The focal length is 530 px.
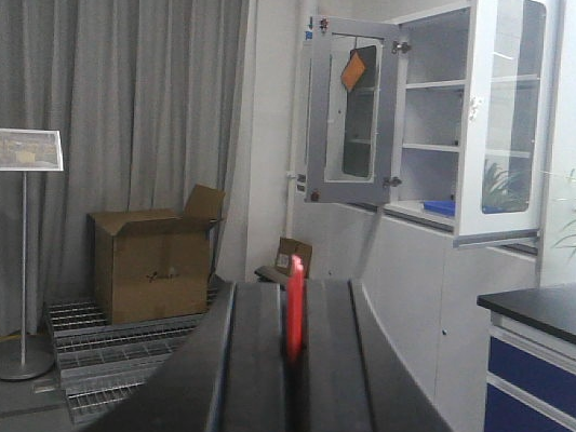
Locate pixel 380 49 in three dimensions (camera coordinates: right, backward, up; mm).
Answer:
(407, -2298, 732)

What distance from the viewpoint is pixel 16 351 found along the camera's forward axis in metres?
2.670

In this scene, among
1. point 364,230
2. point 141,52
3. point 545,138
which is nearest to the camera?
point 545,138

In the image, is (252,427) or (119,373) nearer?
(252,427)

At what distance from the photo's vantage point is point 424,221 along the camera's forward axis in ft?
7.261

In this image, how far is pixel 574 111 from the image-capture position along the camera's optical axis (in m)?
1.645

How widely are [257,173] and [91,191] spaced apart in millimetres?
965

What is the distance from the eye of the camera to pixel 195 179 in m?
3.187

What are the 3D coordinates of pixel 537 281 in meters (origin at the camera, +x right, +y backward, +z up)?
(0.791, -1.714, -0.206)

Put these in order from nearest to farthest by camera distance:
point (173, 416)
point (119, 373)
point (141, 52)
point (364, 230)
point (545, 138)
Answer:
point (173, 416) → point (545, 138) → point (119, 373) → point (364, 230) → point (141, 52)

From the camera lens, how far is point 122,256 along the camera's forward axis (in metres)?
2.532

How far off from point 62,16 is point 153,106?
0.648m

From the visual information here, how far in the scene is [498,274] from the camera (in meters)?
1.850

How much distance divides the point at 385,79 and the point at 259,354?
2.363 meters

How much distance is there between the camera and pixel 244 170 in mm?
3273

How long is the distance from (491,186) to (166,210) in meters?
2.089

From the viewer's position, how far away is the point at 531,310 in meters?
1.471

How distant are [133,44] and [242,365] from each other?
3.122m

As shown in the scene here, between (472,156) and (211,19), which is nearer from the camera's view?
(472,156)

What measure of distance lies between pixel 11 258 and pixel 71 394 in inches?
35.82

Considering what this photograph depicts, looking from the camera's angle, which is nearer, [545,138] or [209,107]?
[545,138]

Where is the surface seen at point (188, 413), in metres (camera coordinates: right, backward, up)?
(-0.014, -0.075, -0.027)

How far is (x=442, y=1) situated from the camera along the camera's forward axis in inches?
104.50
